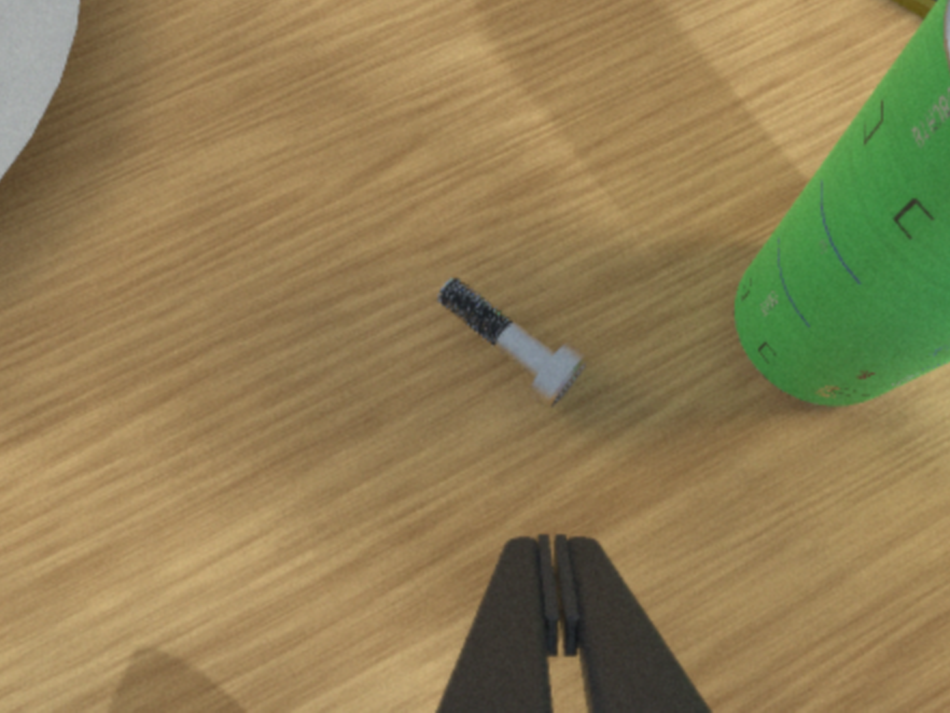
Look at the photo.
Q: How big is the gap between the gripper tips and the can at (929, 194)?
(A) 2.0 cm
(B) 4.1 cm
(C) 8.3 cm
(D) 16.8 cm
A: C
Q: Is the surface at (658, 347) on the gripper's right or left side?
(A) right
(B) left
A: A
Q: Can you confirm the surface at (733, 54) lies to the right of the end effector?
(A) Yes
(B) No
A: A
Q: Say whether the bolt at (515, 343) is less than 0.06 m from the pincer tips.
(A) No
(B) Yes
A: A
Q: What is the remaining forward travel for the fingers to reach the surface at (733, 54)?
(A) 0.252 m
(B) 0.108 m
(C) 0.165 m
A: C
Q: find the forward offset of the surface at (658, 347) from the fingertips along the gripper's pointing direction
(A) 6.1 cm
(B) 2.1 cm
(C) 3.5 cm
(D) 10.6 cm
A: D
